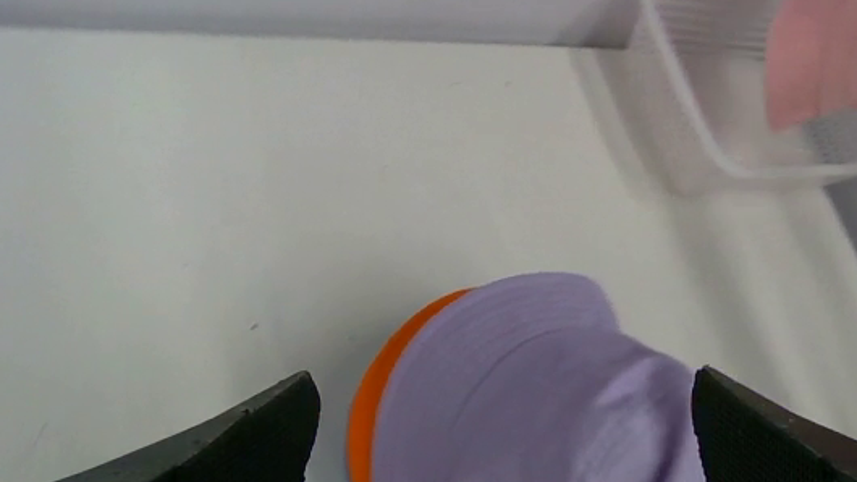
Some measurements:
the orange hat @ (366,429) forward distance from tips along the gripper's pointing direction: 9.6 cm
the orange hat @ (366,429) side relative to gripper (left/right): Left
